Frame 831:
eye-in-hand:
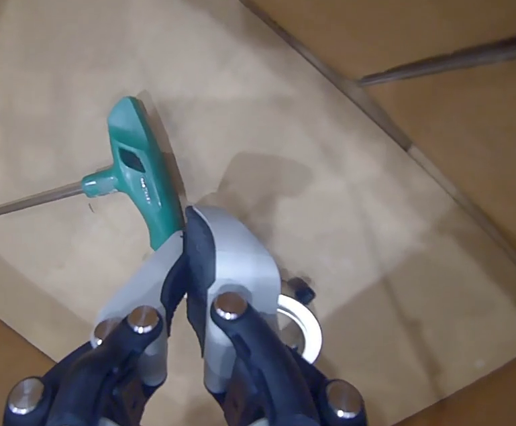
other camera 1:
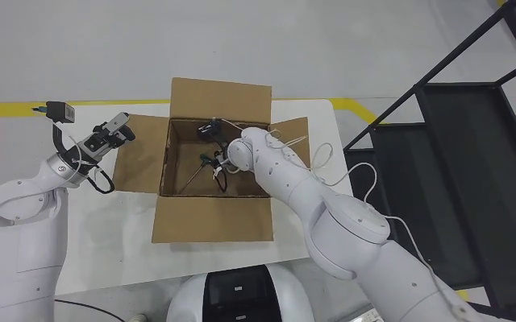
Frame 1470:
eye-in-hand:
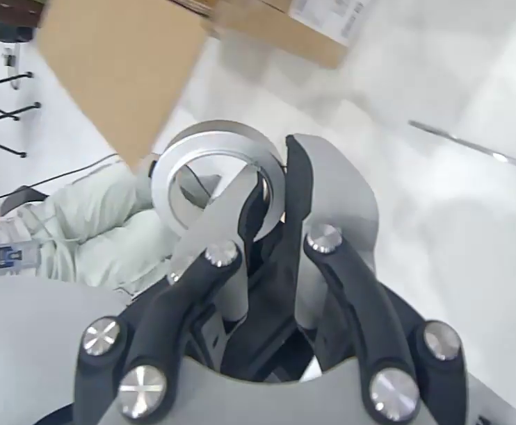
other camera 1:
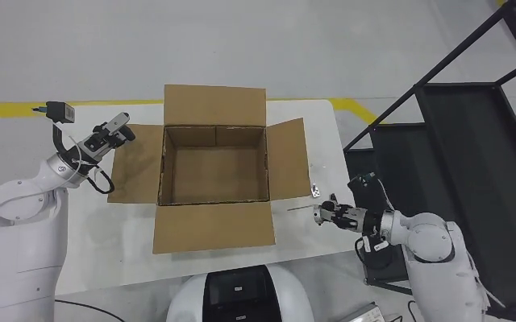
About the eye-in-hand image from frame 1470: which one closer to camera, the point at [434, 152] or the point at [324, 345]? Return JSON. {"answer": "point at [324, 345]"}
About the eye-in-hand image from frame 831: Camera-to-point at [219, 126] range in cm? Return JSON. {"answer_cm": 13.1}
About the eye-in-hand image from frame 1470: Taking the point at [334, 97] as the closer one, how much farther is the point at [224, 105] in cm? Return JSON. {"answer_cm": 11.3}
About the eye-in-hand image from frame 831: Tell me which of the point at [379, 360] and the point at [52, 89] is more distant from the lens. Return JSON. {"answer": "point at [379, 360]"}
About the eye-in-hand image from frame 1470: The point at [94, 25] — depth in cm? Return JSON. {"answer_cm": 29.5}
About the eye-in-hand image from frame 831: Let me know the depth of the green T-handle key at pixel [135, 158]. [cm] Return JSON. {"answer_cm": 12.1}
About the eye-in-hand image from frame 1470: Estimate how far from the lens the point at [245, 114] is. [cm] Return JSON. {"answer_cm": 41.4}
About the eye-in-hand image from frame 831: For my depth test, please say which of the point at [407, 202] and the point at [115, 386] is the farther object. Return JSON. {"answer": "point at [407, 202]"}
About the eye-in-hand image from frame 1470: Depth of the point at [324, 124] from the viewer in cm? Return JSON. {"answer_cm": 33.7}
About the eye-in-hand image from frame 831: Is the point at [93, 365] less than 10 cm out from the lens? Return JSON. {"answer": true}
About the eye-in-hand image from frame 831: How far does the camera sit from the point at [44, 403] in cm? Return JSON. {"answer_cm": 5.6}
